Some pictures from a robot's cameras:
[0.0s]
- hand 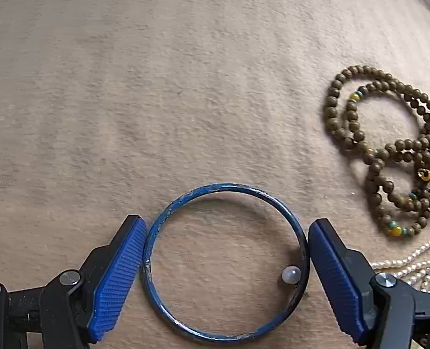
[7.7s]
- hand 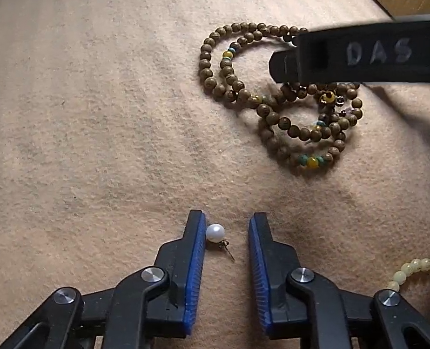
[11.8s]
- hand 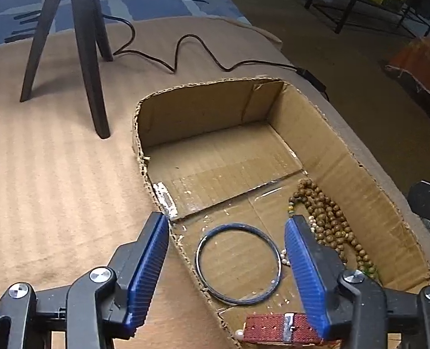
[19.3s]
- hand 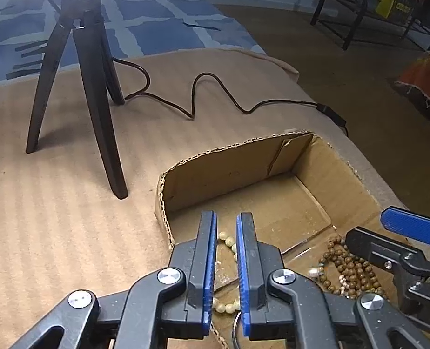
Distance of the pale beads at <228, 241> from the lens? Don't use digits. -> Twenty-four centimetres
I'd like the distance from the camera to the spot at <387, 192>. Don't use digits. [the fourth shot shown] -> Thirty-four centimetres
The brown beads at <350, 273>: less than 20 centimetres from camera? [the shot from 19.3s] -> No
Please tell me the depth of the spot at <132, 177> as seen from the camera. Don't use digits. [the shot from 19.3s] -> Twenty-seven centimetres
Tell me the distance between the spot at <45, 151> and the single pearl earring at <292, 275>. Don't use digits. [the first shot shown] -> Thirteen centimetres
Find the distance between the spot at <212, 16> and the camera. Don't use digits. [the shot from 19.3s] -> Fifty-eight centimetres
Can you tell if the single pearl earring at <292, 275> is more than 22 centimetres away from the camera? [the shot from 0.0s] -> No
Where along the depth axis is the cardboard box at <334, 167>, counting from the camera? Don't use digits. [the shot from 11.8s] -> Twenty-six centimetres
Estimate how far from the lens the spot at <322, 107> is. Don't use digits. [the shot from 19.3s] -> Forty-one centimetres
